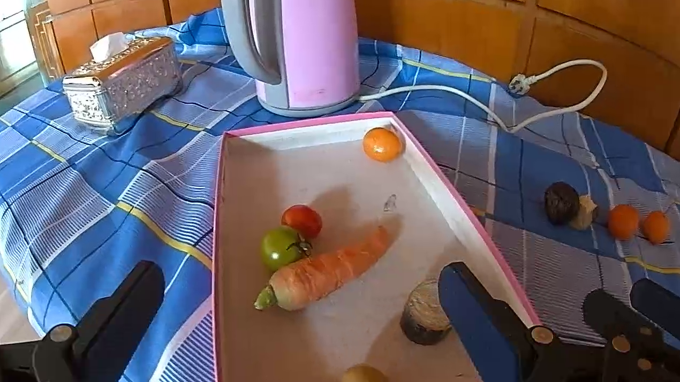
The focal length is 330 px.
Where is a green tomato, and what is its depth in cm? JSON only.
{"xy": [284, 246], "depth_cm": 21.1}
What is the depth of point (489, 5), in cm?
40.9
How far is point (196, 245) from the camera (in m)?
0.241
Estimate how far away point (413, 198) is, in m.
0.278
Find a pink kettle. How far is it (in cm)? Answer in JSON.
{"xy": [287, 2], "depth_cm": 32.2}
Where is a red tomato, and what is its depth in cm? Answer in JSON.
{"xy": [299, 217], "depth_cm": 23.9}
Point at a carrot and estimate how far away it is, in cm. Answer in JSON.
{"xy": [308, 280], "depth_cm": 18.9}
